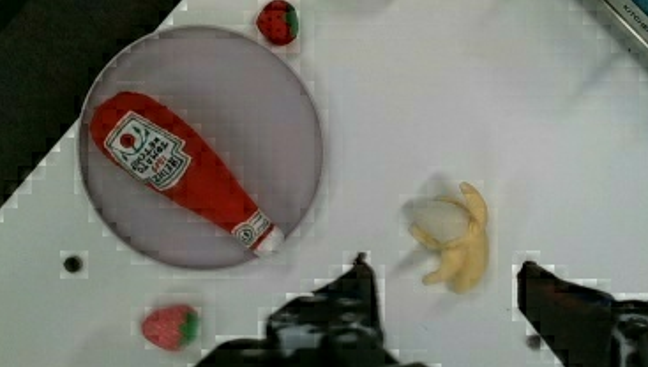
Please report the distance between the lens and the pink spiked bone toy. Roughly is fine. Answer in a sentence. No pink spiked bone toy in view, so I can't say.
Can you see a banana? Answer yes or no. yes
